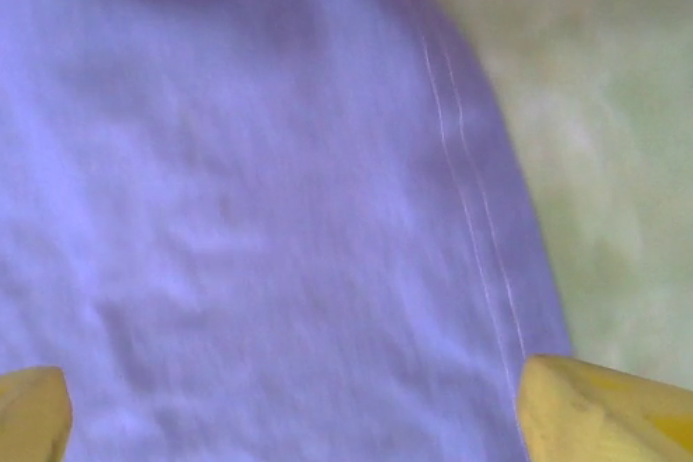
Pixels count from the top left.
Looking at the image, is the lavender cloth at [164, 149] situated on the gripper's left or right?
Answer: left
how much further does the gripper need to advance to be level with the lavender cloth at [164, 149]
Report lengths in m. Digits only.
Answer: 0.093
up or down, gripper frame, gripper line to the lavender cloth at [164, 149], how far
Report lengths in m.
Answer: 0.006 up
